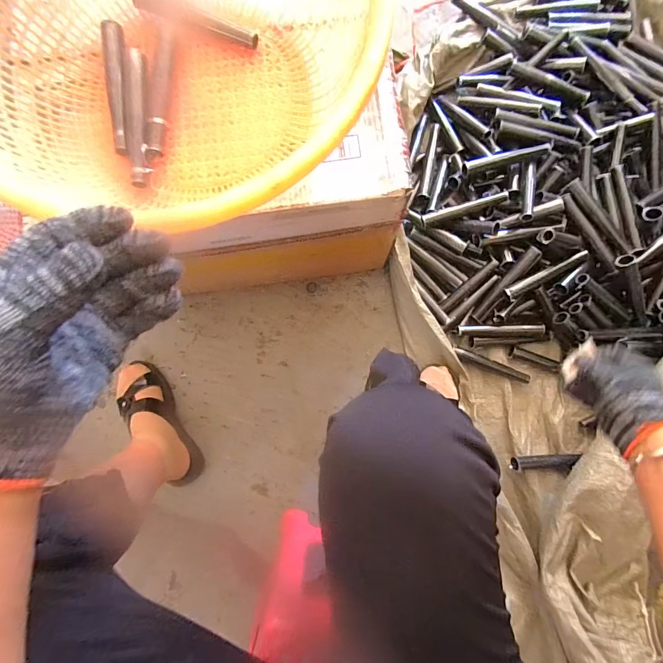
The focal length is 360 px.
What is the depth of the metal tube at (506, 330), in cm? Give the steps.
Opposite edges: (456, 331), (545, 330)
Real size: about 16.2 cm
Apparent size = sqrt((545 - 456)^2 + (331 - 330)^2) = 89 px
Depth = focal length * real size / apparent size = 360 * 16.2 / 89 = 65.5 cm
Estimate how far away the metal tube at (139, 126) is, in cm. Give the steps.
Opposite edges: (132, 47), (140, 187)
Real size: about 15.8 cm
Apparent size = sqrt((140 - 132)^2 + (187 - 47)^2) = 140 px
Depth = focal length * real size / apparent size = 360 * 15.8 / 140 = 40.6 cm
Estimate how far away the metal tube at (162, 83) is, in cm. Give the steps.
Opposite edges: (165, 23), (154, 159)
Real size: about 15.5 cm
Apparent size = sqrt((165 - 154)^2 + (159 - 23)^2) = 136 px
Depth = focal length * real size / apparent size = 360 * 15.5 / 136 = 41.0 cm
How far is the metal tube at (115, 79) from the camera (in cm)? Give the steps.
Opposite edges: (113, 20), (116, 152)
Real size: about 14.9 cm
Apparent size = sqrt((116 - 113)^2 + (152 - 20)^2) = 132 px
Depth = focal length * real size / apparent size = 360 * 14.9 / 132 = 40.6 cm
